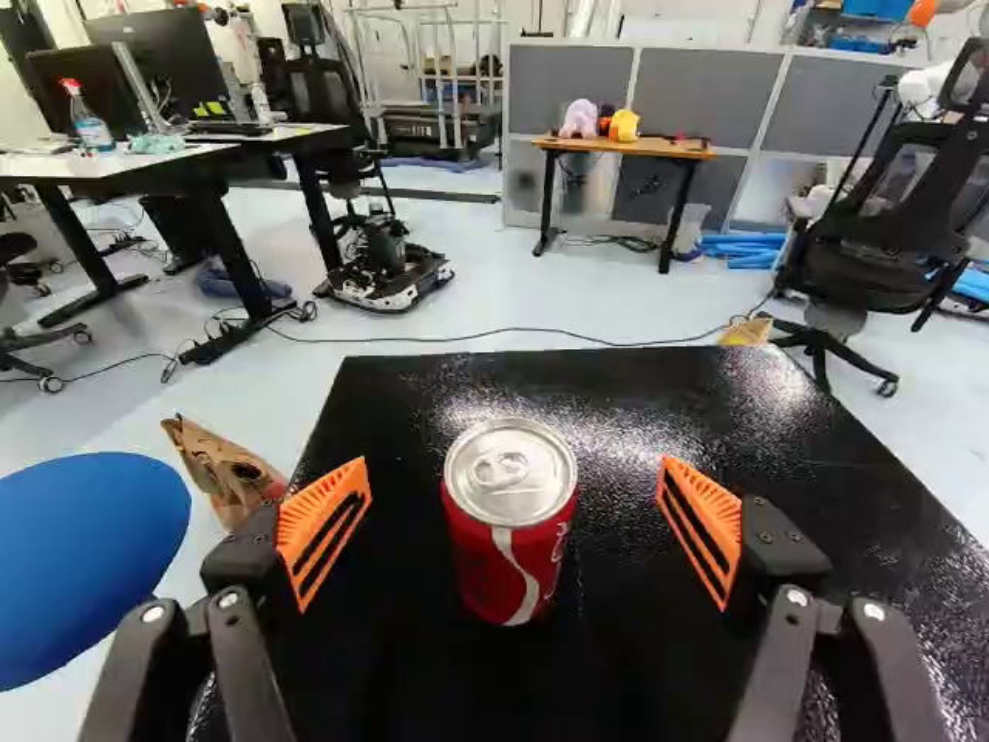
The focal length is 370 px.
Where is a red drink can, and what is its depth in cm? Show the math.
Location: (510, 470)
Edge pixels: (448, 522), (569, 522)
Span in the image = 569 - 448 = 121 px
Physical span ≈ 4.9 cm
Distance from the camera = focal length * physical span / span in the image = 370 * 4.9 / 121 = 15.0 cm
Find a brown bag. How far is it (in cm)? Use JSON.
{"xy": [238, 479], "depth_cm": 83.4}
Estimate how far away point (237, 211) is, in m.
3.357
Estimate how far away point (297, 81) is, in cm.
178.3
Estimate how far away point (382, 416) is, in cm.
31.3
